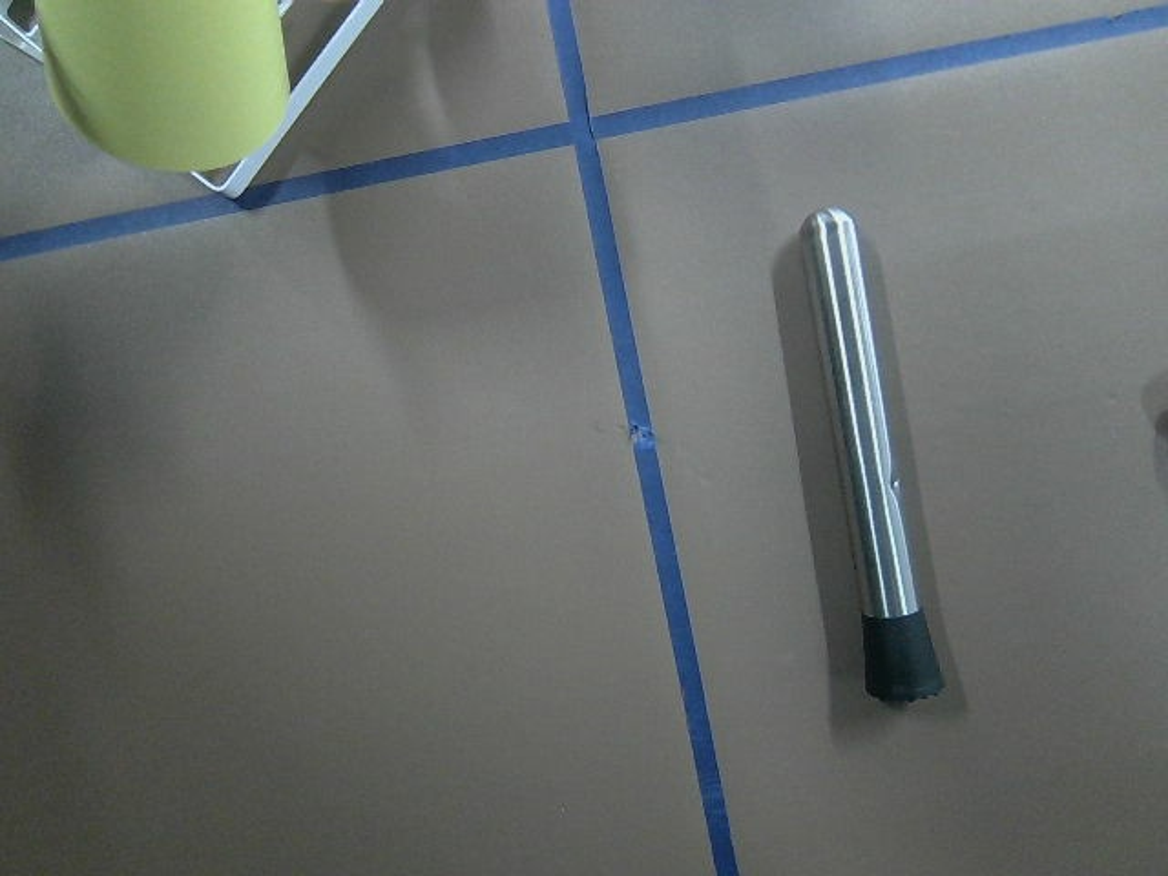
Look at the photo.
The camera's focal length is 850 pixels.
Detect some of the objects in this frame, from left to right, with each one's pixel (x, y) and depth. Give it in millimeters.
yellow-green cup: [166, 84], 249 mm
metal muddler: [900, 661], 356 mm

